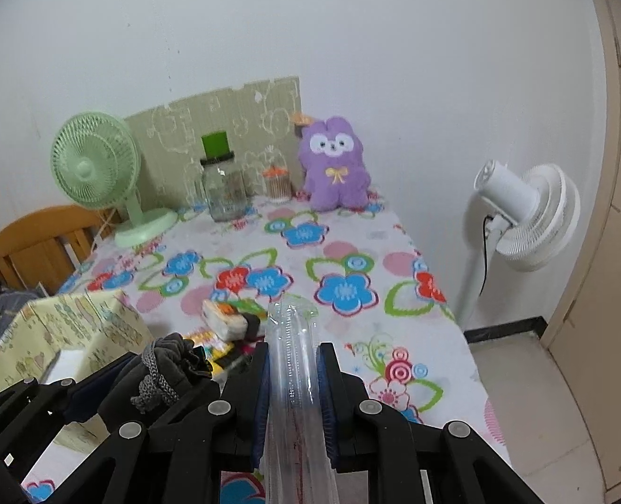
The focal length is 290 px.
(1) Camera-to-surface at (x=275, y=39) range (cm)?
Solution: ~52.4 cm
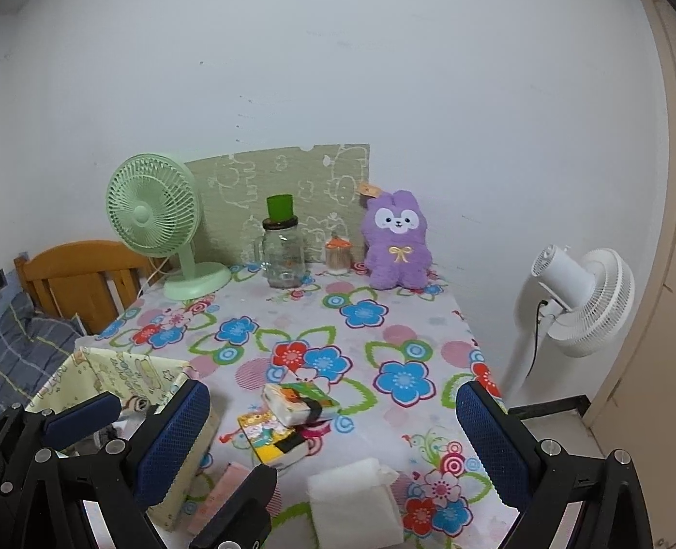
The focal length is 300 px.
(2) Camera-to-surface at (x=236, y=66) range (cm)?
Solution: ~54.5 cm
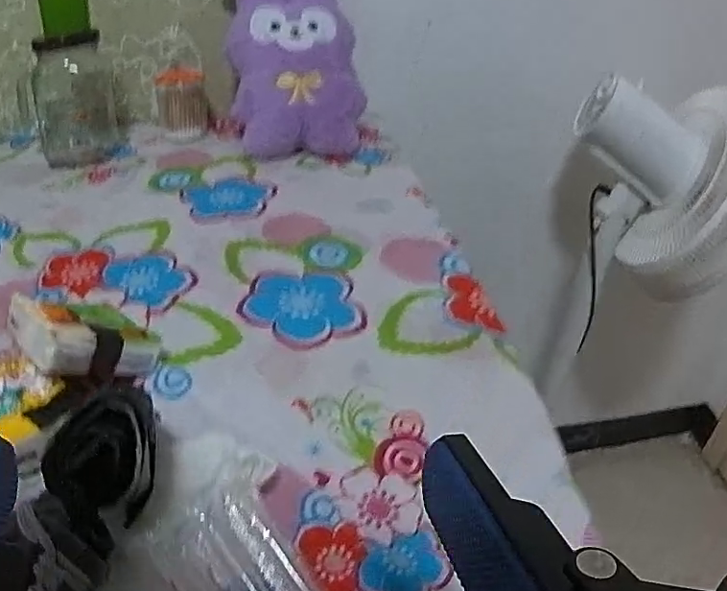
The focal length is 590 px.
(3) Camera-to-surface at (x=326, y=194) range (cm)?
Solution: ~51.6 cm
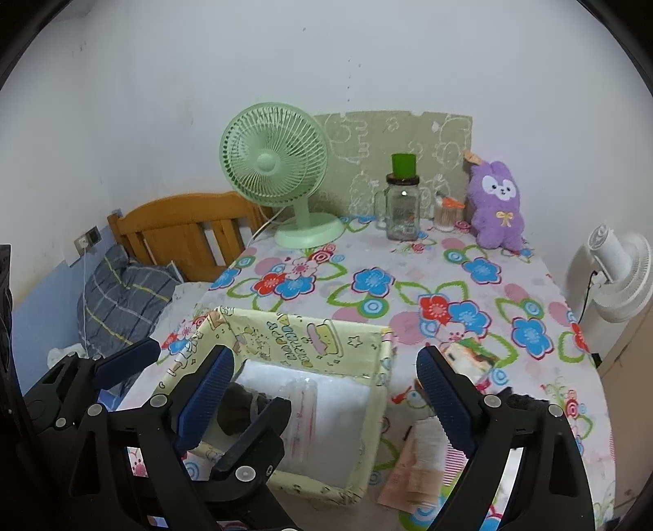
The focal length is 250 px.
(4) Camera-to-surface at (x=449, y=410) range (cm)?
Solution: ~7.6 cm
